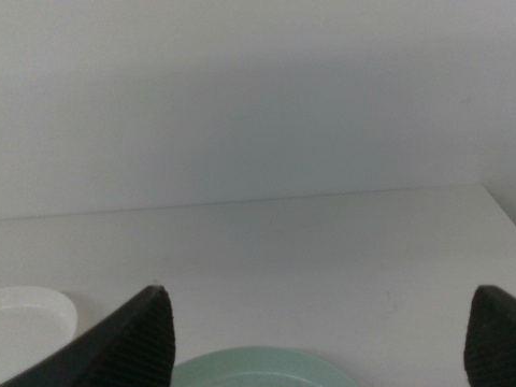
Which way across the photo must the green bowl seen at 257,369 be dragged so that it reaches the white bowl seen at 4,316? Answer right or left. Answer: Left.
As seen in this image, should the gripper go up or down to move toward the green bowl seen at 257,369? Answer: Down.
